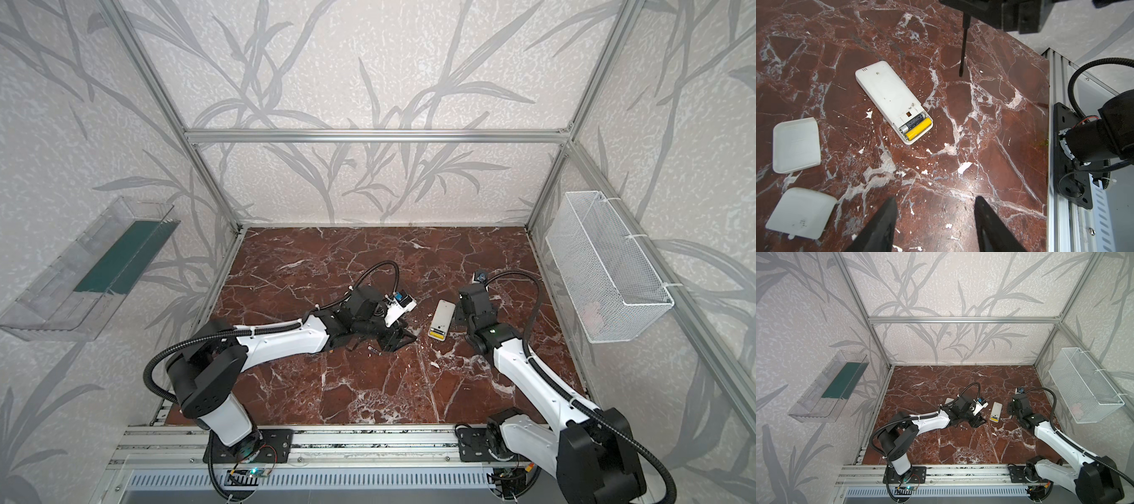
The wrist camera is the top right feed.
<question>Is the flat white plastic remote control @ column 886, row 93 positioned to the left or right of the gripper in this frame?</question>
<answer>left</answer>
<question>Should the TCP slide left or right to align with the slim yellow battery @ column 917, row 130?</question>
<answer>left</answer>
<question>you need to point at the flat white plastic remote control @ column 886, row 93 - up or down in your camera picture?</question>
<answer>up</answer>
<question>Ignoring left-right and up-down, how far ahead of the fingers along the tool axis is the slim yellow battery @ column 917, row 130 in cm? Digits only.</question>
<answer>12.2</answer>
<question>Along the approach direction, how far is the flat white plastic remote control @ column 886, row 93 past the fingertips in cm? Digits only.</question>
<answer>14.6</answer>
